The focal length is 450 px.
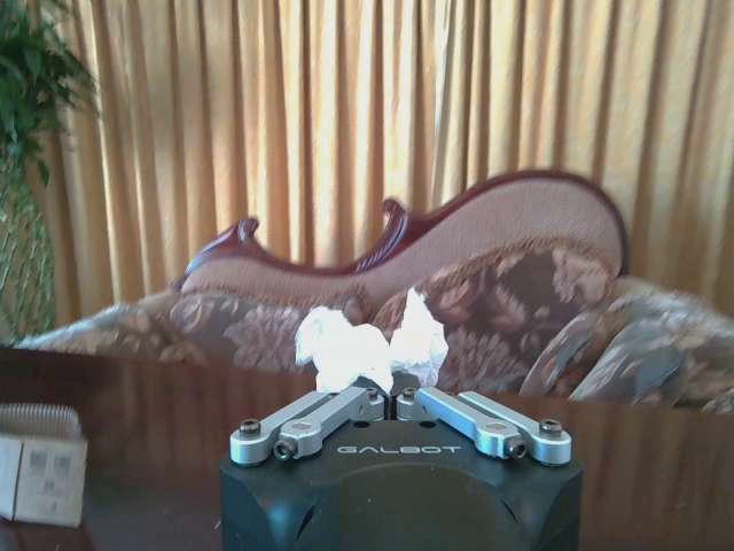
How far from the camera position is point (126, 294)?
2517 millimetres

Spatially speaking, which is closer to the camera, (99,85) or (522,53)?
(522,53)

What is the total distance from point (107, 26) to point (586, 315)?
2.579m

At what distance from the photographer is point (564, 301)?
128.5 cm

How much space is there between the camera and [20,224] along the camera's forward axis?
181.7cm

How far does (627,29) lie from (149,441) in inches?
91.36

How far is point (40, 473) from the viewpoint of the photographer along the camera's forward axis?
283 mm

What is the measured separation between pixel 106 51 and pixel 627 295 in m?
2.620

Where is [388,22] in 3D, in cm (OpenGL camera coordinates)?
(11.7, 116.0, -201.9)

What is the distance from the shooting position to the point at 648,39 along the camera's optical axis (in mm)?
1863

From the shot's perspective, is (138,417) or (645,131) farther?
(645,131)

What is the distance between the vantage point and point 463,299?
4.491 ft

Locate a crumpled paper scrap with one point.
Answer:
[367, 348]

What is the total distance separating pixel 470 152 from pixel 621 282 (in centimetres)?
93.2

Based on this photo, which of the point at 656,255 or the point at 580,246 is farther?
the point at 656,255

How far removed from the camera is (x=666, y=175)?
195.4 cm

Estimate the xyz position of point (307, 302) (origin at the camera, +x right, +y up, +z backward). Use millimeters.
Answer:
(-188, -83, -1557)

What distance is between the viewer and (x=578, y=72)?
6.410ft
